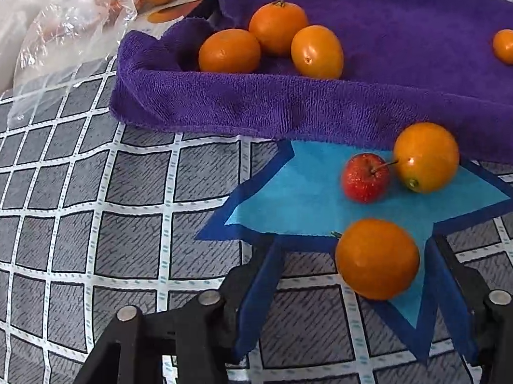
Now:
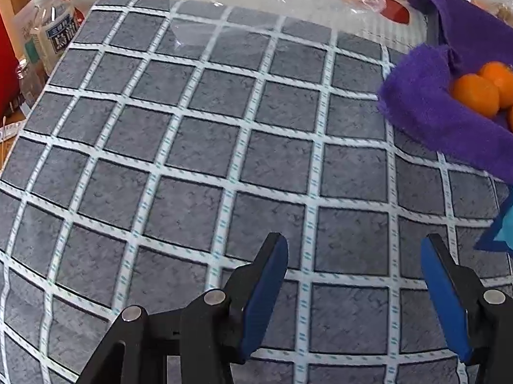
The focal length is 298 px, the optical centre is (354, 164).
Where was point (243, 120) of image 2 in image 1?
[38, 162]
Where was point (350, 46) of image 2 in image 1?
hidden
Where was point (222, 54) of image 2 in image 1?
[39, 115]
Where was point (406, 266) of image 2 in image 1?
[103, 263]
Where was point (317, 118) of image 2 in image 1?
[77, 141]
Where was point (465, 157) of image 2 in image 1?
[205, 127]
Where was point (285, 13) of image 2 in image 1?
[82, 61]
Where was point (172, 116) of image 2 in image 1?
[9, 173]
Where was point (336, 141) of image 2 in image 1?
[82, 156]
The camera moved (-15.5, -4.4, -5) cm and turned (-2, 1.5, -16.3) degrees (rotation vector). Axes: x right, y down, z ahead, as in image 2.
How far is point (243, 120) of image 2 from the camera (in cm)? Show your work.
Match in image 1: (38, 162)
Lens distortion: too large to triangulate
Depth by eye ≈ 16.1 cm
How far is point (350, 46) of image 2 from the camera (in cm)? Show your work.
Match in image 1: hidden, so can't triangulate
Depth by eye ≈ 21.4 cm
